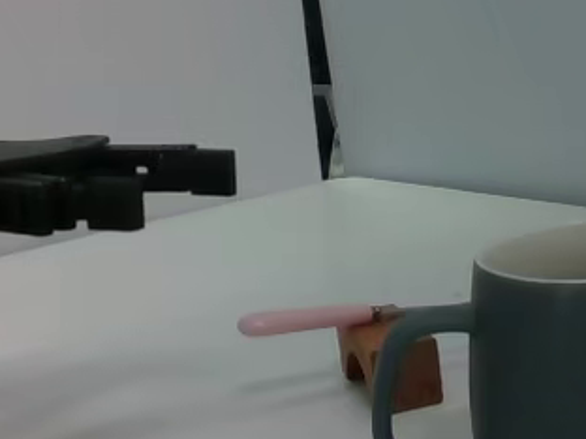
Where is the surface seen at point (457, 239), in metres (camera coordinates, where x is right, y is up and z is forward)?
(0.113, -0.014, 0.779)

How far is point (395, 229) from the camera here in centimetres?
83.0

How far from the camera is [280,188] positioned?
3.419ft

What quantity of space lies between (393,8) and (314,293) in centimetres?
35.0

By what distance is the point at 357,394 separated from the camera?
1.692 feet

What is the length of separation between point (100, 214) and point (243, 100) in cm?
53.5

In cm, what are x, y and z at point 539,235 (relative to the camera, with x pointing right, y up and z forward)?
(8.7, -0.6, 39.4)

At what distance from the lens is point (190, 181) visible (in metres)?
0.520

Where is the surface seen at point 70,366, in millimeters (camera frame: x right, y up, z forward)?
(-115, -77, 616)

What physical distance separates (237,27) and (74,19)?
5.64 inches

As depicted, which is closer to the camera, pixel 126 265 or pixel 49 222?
pixel 49 222

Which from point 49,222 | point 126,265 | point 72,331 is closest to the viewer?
point 49,222

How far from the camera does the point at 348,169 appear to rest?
1.069 meters

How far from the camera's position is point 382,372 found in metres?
0.368

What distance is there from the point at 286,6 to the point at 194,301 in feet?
1.282

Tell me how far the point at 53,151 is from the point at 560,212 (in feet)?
1.407

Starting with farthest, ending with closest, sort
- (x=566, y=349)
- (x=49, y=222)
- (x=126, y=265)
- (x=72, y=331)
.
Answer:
(x=126, y=265)
(x=72, y=331)
(x=49, y=222)
(x=566, y=349)

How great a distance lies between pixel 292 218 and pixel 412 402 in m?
0.445

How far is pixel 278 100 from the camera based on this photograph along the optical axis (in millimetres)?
1027

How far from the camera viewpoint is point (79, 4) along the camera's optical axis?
925mm

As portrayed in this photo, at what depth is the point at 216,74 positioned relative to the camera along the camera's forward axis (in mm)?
992

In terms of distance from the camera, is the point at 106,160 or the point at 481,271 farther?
the point at 106,160

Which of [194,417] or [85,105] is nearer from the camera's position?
[194,417]
